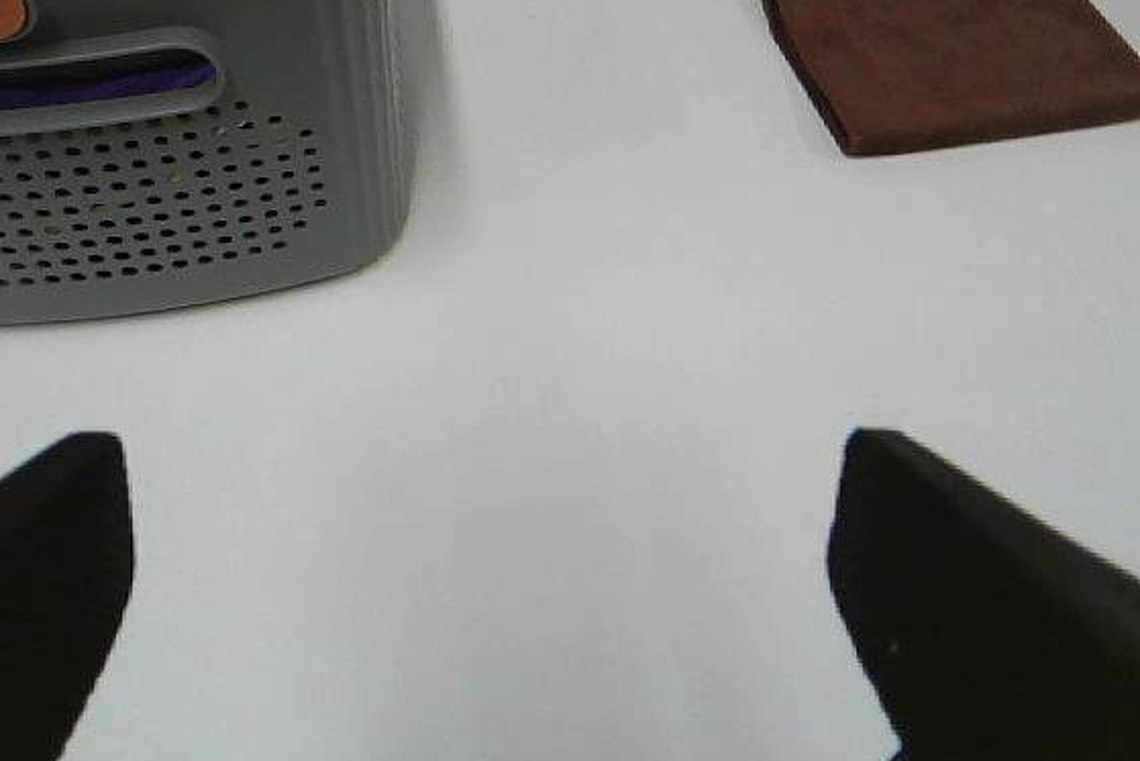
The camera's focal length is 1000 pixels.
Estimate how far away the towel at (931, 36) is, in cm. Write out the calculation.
True span ~ 16.8 cm
Edges: (780, 46), (1114, 26)
Span in pixels = sqrt((1114 - 780)**2 + (46 - 26)**2) = 335 px
Depth = focal length * true span / span in pixels = 1000 * 16.8 / 335 = 50.1 cm
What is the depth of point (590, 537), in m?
0.366
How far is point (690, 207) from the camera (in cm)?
46.5
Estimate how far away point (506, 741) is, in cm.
32.4
